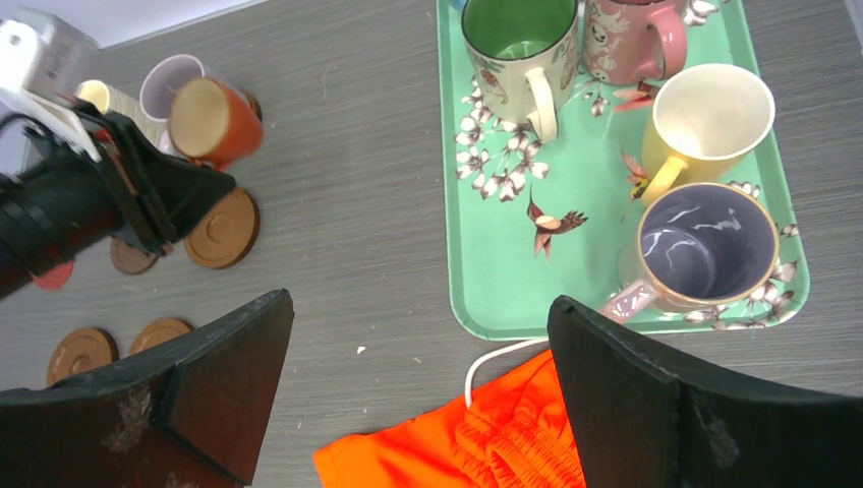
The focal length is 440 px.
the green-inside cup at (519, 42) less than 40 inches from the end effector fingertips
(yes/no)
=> yes
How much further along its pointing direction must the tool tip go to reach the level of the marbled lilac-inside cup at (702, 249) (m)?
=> 0.168
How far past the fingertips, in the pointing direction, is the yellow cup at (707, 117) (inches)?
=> 9.7
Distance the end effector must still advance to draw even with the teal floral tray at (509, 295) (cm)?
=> 16.6
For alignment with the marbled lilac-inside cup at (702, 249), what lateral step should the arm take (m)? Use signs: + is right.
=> 0.251
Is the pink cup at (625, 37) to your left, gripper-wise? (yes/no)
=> no
